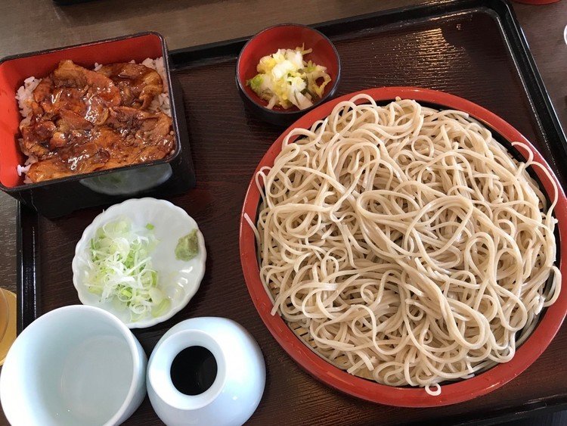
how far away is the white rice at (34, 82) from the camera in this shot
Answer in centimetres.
49 centimetres

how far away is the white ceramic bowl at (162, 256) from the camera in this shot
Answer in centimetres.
46 centimetres

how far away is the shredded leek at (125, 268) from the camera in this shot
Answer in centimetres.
45 centimetres

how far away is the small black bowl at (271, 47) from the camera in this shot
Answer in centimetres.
51 centimetres

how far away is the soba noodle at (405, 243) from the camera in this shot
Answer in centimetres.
40 centimetres

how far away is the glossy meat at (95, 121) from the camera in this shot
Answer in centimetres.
48 centimetres

